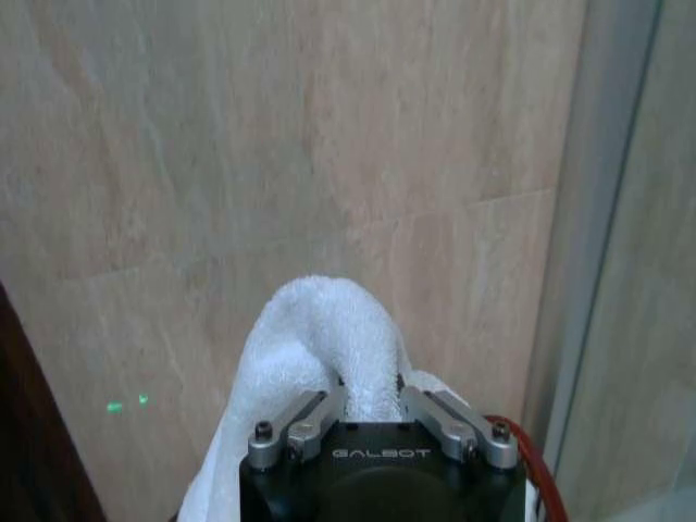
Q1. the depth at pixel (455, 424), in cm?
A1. about 13.7 cm

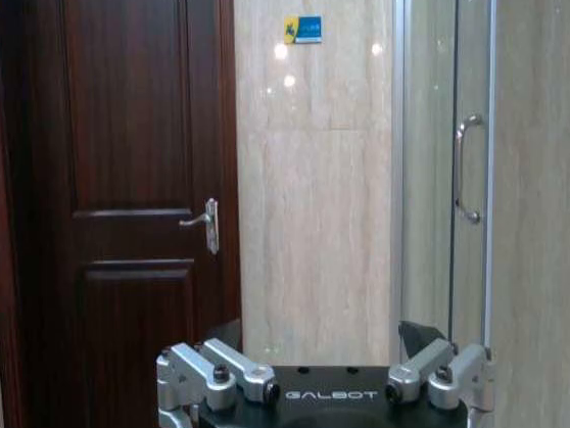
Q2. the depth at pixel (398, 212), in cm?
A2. about 102.3 cm

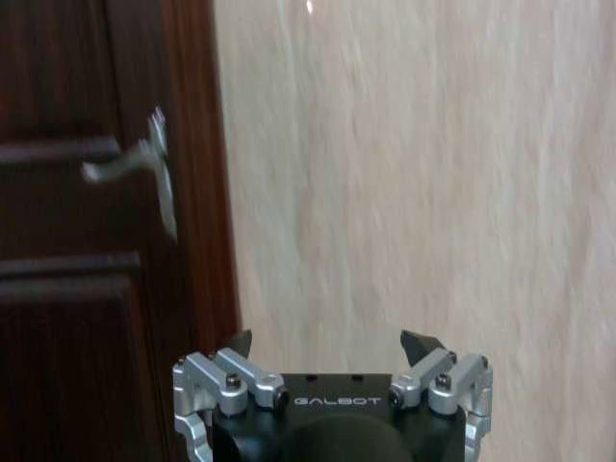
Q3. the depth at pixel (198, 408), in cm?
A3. about 14.2 cm

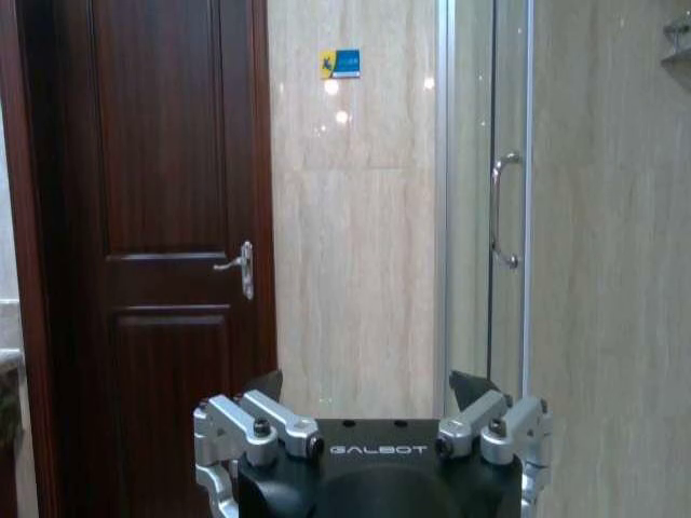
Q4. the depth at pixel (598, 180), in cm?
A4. about 105.6 cm

